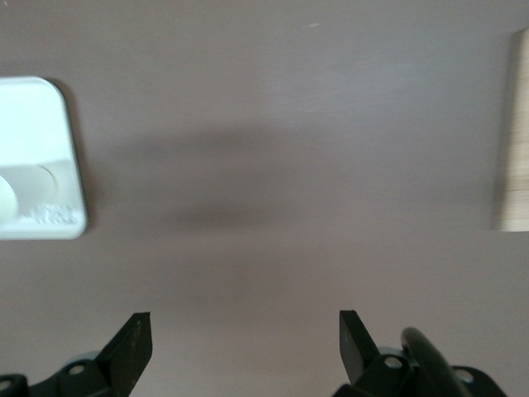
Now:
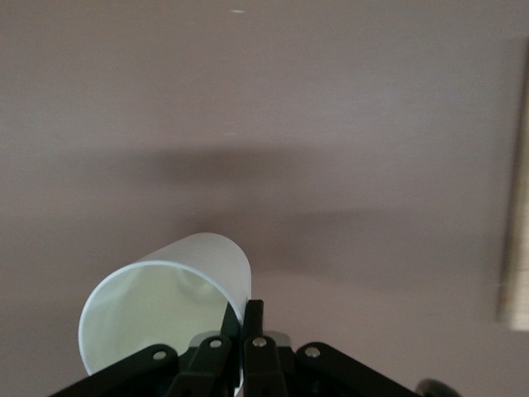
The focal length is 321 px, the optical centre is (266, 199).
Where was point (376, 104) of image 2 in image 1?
[410, 87]
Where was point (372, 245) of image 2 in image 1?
[408, 181]
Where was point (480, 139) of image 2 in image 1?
[479, 106]
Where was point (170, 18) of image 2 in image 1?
[270, 35]
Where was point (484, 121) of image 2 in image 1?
[482, 94]
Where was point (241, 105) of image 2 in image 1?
[319, 92]
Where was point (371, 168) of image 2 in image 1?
[407, 130]
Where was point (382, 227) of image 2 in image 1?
[414, 169]
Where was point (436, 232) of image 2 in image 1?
[451, 170]
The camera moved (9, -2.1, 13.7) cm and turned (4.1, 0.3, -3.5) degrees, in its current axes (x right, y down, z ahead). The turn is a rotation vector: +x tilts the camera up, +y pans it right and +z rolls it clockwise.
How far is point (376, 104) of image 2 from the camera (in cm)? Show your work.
Match in image 1: (410, 87)
Lens distortion: small
Corrected for the turn = (410, 87) rotated by (-4.1, -0.3, 3.5) degrees = (411, 121)
Disparity in x = 411 - 376 = 35 px
Pixels from centre = 411 - 266 = 145 px
Depth = (focal length * move right - pixels from centre * move ahead) / disparity = (321 * 9 - 145 * 13.7) / 35 = (2889 - 1986.5) / 35 = 902.5 / 35 = 25.8 cm
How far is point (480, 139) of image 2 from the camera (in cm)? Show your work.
Match in image 1: (479, 106)
Lens distortion: small
Corrected for the turn = (479, 106) rotated by (-4.1, -0.3, 3.5) degrees = (478, 143)
Disparity in y = 143 - 139 = 4 px, too small to triangulate
Depth by eye: about 25.1 cm
